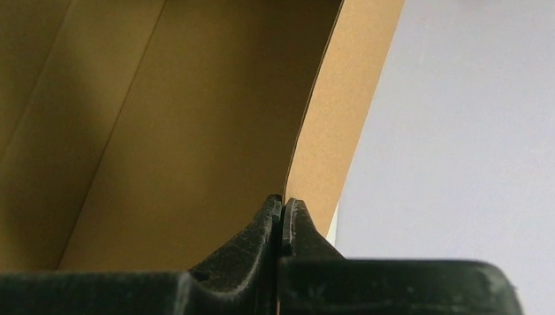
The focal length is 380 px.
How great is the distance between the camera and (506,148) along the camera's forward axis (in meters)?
0.525

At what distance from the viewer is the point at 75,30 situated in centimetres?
23.9

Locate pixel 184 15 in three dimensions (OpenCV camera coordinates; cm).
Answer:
(-6.4, -9.9, 27.0)

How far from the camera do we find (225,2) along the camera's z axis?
0.847 ft

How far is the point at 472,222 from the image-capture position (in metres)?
0.589

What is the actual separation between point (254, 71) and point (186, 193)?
0.087 m

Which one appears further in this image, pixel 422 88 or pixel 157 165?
pixel 422 88

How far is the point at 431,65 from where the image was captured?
54.6cm

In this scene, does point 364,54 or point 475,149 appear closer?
point 364,54

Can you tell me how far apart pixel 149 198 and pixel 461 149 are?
47.6 cm

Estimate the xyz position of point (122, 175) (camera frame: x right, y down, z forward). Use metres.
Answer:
(-0.104, 0.012, 0.265)

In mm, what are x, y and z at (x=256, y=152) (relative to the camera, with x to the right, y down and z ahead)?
(-12, -3, 229)

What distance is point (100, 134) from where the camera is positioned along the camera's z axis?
0.881 feet

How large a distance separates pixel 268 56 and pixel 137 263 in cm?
15.4

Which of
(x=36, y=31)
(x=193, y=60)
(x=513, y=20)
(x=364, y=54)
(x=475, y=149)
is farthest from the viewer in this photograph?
(x=475, y=149)

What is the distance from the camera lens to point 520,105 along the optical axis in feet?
1.634

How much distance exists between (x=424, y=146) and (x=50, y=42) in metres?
0.515

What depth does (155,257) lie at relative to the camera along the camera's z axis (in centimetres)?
24.3

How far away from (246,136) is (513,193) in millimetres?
480

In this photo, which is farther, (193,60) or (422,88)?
(422,88)

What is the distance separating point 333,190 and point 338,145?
2.4cm

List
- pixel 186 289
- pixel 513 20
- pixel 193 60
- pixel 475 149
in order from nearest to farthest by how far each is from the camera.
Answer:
1. pixel 186 289
2. pixel 193 60
3. pixel 513 20
4. pixel 475 149

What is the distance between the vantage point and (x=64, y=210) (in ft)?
0.860
